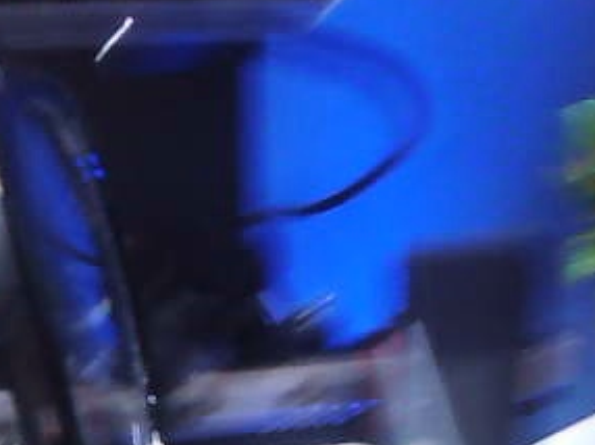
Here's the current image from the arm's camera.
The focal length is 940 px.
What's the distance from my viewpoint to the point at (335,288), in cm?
I'd estimate 57.4 cm.

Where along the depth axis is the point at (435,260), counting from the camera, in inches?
Around 6.7 in.

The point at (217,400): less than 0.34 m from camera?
yes

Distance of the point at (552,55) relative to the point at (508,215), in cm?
Somewhere around 9.3 cm.

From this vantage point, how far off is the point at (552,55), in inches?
Somewhere near 20.7 in.

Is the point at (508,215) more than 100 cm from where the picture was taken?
no

